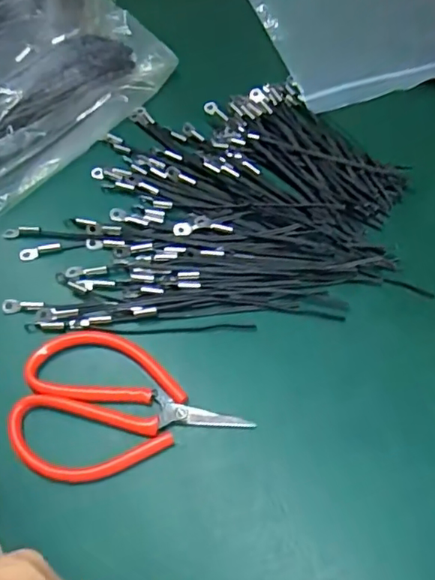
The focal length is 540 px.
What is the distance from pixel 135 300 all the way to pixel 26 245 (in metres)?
0.08

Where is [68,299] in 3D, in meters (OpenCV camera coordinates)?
(-0.083, 0.005, 0.307)

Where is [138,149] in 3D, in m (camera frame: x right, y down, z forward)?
(-0.052, -0.093, 0.362)

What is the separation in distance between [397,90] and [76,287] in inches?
9.92

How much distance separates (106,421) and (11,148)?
186mm

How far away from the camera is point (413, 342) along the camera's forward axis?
0.29 m

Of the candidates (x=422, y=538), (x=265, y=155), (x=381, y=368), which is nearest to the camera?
(x=422, y=538)

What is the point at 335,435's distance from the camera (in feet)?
0.88

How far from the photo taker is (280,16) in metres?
0.41

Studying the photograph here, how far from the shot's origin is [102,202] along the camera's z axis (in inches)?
13.33

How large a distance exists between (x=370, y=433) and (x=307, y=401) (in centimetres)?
3.5

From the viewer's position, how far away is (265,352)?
0.29 m

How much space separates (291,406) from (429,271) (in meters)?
0.12

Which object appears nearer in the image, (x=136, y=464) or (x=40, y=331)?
(x=136, y=464)

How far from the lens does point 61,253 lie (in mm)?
325

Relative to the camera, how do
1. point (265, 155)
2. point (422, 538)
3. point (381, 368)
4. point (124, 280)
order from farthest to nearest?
point (265, 155) → point (124, 280) → point (381, 368) → point (422, 538)

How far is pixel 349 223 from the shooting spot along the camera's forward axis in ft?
1.06

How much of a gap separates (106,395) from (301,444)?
0.10 meters

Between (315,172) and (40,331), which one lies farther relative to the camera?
(315,172)

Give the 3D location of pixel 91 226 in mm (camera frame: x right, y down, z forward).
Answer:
(-76, -38, 329)

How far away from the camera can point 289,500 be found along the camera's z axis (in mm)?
255

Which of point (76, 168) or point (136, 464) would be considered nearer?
point (136, 464)

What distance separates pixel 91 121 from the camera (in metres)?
0.37
